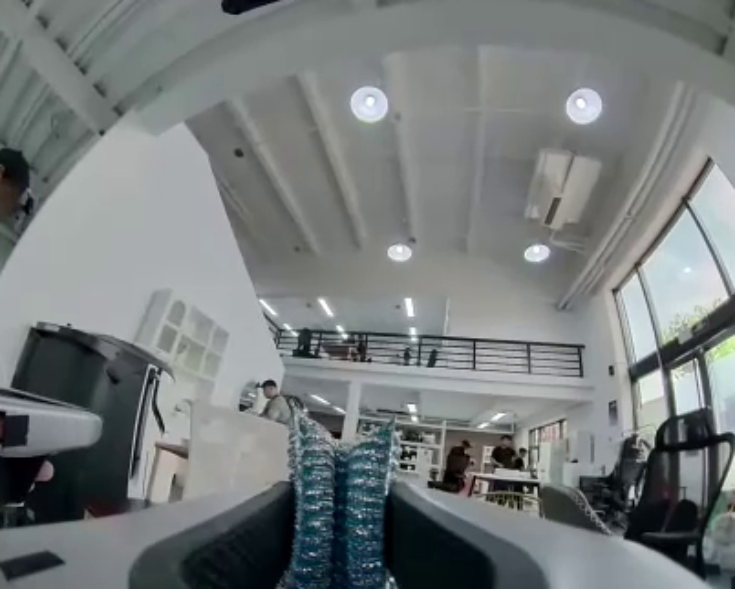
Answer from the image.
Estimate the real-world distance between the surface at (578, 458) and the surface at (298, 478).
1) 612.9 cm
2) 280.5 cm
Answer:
1
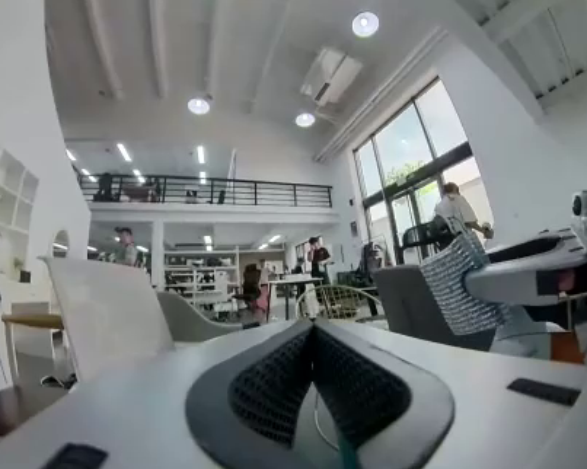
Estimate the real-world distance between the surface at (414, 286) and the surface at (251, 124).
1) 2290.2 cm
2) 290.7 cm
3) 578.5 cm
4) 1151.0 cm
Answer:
3
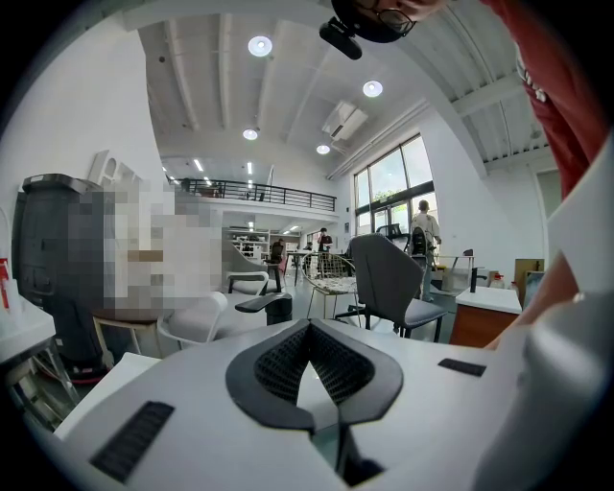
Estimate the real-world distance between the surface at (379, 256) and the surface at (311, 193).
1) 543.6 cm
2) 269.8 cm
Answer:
1
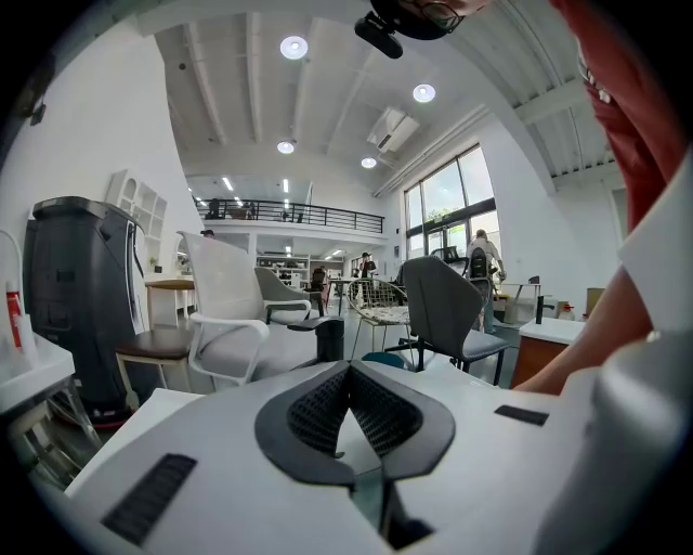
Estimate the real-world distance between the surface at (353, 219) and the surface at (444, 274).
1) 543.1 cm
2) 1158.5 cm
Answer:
1
